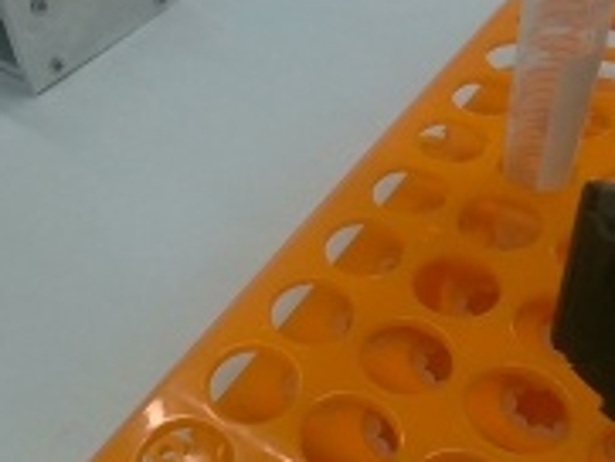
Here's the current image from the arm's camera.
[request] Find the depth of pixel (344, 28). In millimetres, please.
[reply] 345
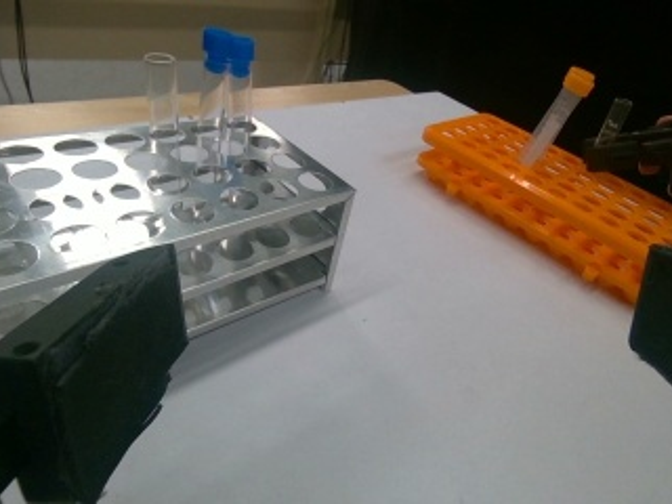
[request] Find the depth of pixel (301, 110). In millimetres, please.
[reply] 517
